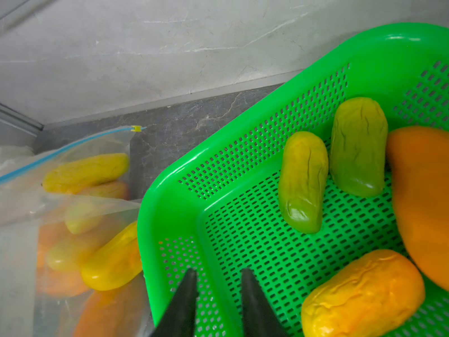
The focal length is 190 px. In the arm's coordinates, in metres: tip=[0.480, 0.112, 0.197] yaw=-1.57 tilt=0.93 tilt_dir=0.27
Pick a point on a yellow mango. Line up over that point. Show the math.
Yellow mango: at (112, 267)
Where the gripper would land: (267, 265)
Gap right in the image ≈ -0.189 m
Gap up in the image ≈ -0.003 m
Image right, in the arm's axes = (cos(yaw), sin(yaw)) = (cos(-1.57), sin(-1.57)) = (0.001, -1.000)
Image up, in the arm's axes = (-sin(yaw), cos(yaw)) = (1.000, 0.001)
Move = gap right × image right + gap up × image up = -0.189 × (0.001, -1.000) + (-0.003) × (1.000, 0.001) = (-0.003, 0.189) m
Target = tip + move = (0.480, 0.112) + (-0.003, 0.189) = (0.477, 0.301) m
Length of the move = √((-0.003)² + 0.189²) = 0.189 m
Lined up before moving (within 0.02 m)? 0.189 ≥ 0.02, so no
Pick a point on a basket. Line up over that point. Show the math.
Basket: at (215, 227)
Where the gripper would land: (267, 265)
Gap right in the image ≈ -0.075 m
Gap up in the image ≈ 0.048 m
Image right, in the arm's axes = (cos(yaw), sin(yaw)) = (cos(-1.57), sin(-1.57)) = (0.001, -1.000)
Image up, in the arm's axes = (-sin(yaw), cos(yaw)) = (1.000, 0.001)
Move = gap right × image right + gap up × image up = -0.075 × (0.001, -1.000) + 0.048 × (1.000, 0.001) = (0.048, 0.075) m
Target = tip + move = (0.480, 0.112) + (0.048, 0.075) = (0.528, 0.187) m
Length of the move = √(0.048² + 0.075²) = 0.089 m
Lined up before moving (within 0.02 m)? 0.089 ≥ 0.02, so no
